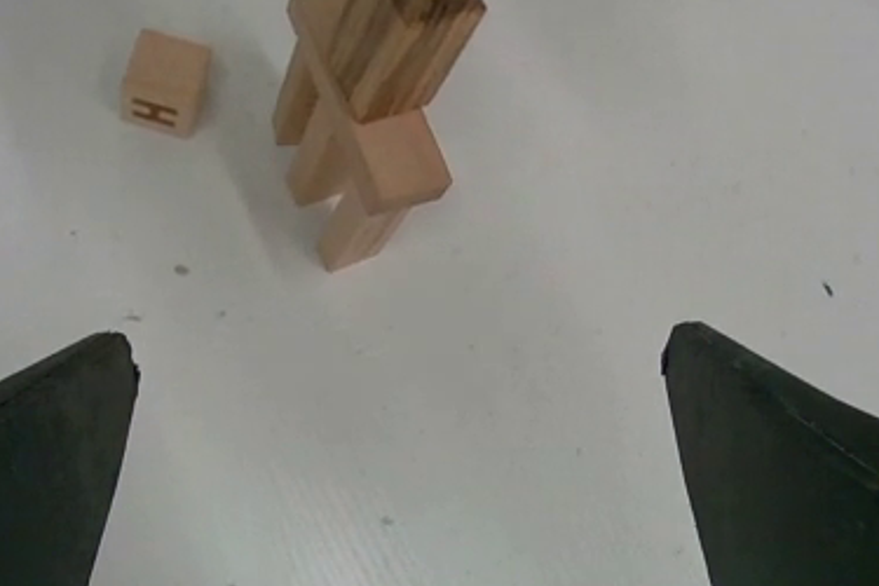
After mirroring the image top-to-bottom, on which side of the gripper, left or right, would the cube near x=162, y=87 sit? left
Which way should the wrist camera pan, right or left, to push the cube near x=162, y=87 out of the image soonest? right
